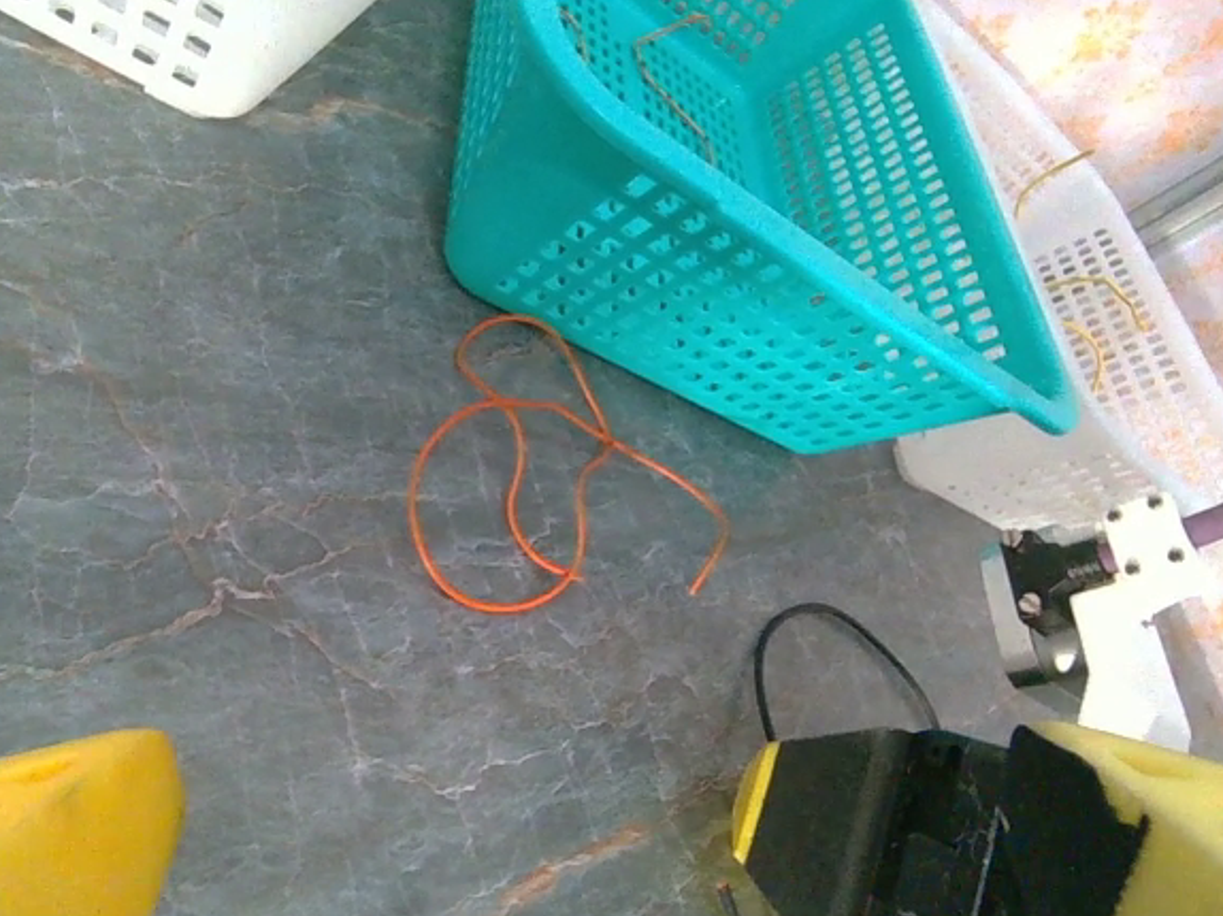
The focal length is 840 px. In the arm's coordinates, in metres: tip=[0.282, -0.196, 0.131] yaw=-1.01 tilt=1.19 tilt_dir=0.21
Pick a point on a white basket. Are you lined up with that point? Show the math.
White basket: at (209, 26)
Going straight down, the gripper lands at: (219, 890)
Gap right in the image: about -0.066 m
Gap up in the image: about 0.190 m
Image right, in the arm's axes = (cos(yaw), sin(yaw)) = (cos(-1.01), sin(-1.01)) = (0.532, -0.847)
Image up, in the arm's axes = (-sin(yaw), cos(yaw)) = (0.847, 0.532)
Move = gap right * image right + gap up * image up = -0.066 * (0.532, -0.847) + 0.190 * (0.847, 0.532) = (0.126, 0.157) m
Target = tip + move = (0.282, -0.196) + (0.126, 0.157) = (0.408, -0.039) m
Length of the move = sqrt(0.126^2 + 0.157^2) = 0.201 m
Lined up (within 0.02 m)? 0.201 >= 0.02, so no
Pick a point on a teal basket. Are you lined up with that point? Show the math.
Teal basket: at (810, 250)
Going straight down, the gripper lands at: (219, 890)
Gap right in the image: about 0.085 m
Gap up in the image: about 0.153 m
Image right, in the arm's axes = (cos(yaw), sin(yaw)) = (cos(-1.01), sin(-1.01)) = (0.532, -0.847)
Image up, in the arm's axes = (-sin(yaw), cos(yaw)) = (0.847, 0.532)
Move = gap right * image right + gap up * image up = 0.085 * (0.532, -0.847) + 0.153 * (0.847, 0.532) = (0.175, 0.009) m
Target = tip + move = (0.282, -0.196) + (0.175, 0.009) = (0.457, -0.187) m
Length of the move = sqrt(0.175^2 + 0.009^2) = 0.175 m
Lined up (within 0.02 m)? 0.175 >= 0.02, so no
